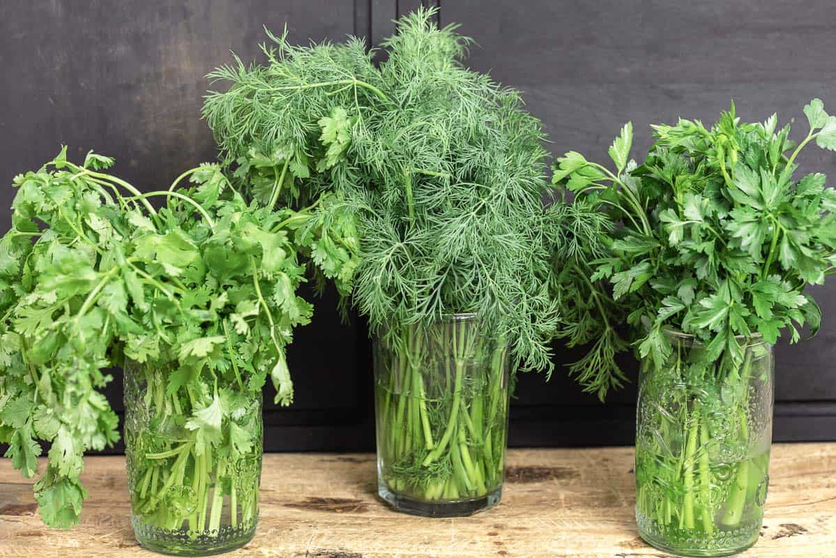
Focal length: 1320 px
<question>Report the longest visible dimension of the jar mouth seen at column 693, row 338. Answer in inches. No need to be exact. Answer in JSON.</question>
<answer>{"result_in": 3}</answer>
<question>From the camera, how far is the glass base seen at column 437, row 506? Answer in inches. No need to be exact. Answer in JSON.</question>
<answer>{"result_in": 36}</answer>
<question>How far back from the lens is the jar mouth seen at column 693, row 338? Answer in inches. No need to be exact. Answer in JSON.</question>
<answer>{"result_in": 33}</answer>
